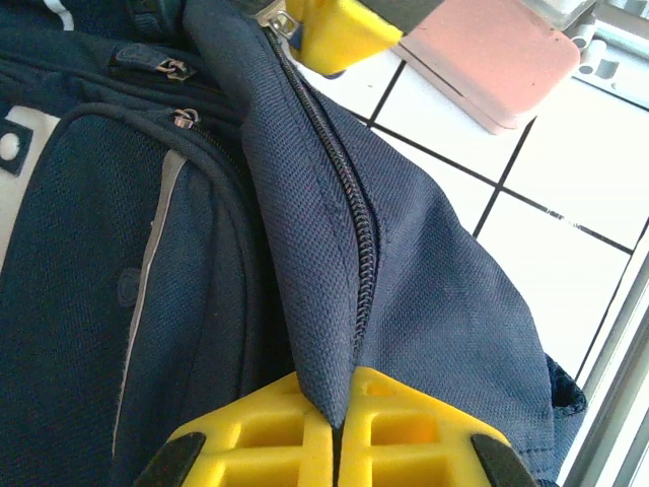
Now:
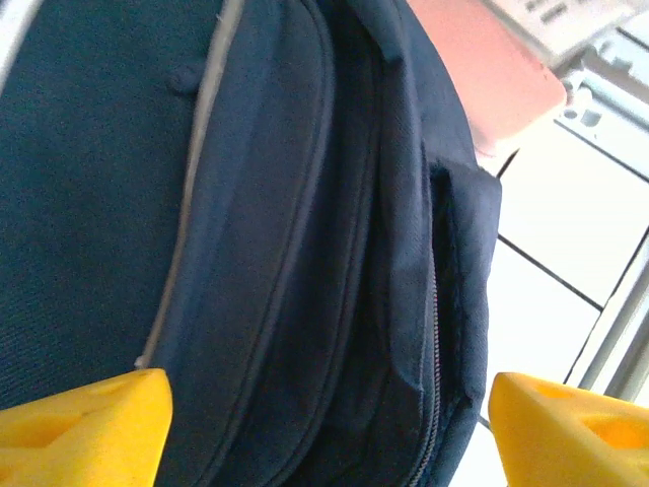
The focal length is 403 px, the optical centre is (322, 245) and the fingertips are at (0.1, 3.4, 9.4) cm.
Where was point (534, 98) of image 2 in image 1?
[548, 64]
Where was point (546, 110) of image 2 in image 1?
[560, 73]
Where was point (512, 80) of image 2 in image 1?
[524, 51]
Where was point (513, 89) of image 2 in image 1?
[526, 60]
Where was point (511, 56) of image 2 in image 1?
[521, 26]
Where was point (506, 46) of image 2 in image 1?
[515, 16]
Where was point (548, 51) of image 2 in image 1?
[557, 12]
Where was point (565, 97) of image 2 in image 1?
[578, 56]
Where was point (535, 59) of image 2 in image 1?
[546, 24]
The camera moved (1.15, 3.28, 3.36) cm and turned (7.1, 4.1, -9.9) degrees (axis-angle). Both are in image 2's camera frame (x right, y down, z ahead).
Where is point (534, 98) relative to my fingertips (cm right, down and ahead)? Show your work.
Same point in image 1: (548, 64)
Lens distortion: small
Corrected for the turn = (548, 64) rotated by (-7.1, -4.1, 9.9) degrees = (525, 162)
Parallax in y = 162 - 98 = 64 px
Pixels from centre = 162 - 245 = -83 px
Depth = (focal length * move down - pixels from centre * move ahead) / parallax = (403 * 3.28 - (-83) * 3.36) / 64 = (1321.84 - (-278.88)) / 64 = 1600.72 / 64 = 25.0 cm
Right of the camera: about 13.3 cm
Down from the camera: about -9.2 cm
Offset = (right, down, depth) - fingertips = (13.3, -9.2, 25.0) - (0.1, 3.4, 9.4) = (13.2, -12.6, 15.6) cm
Between the fingers? no
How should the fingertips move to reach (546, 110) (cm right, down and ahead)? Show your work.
Same point in image 1: (560, 73)
Lens distortion: small
Corrected for the turn = (560, 73) rotated by (-7.1, -4.1, 9.9) degrees = (535, 172)
Parallax in y = 172 - 110 = 62 px
Pixels from centre = 172 - 245 = -73 px
Depth = (focal length * move down - pixels from centre * move ahead) / parallax = (403 * 3.28 - (-73) * 3.36) / 62 = (1321.84 - (-245.28)) / 62 = 1567.12 / 62 = 25.3 cm
Right of the camera: about 14.3 cm
Down from the camera: about -8.6 cm
Offset = (right, down, depth) - fingertips = (14.3, -8.6, 25.3) - (0.1, 3.4, 9.4) = (14.2, -12.0, 15.9) cm
Between the fingers? no
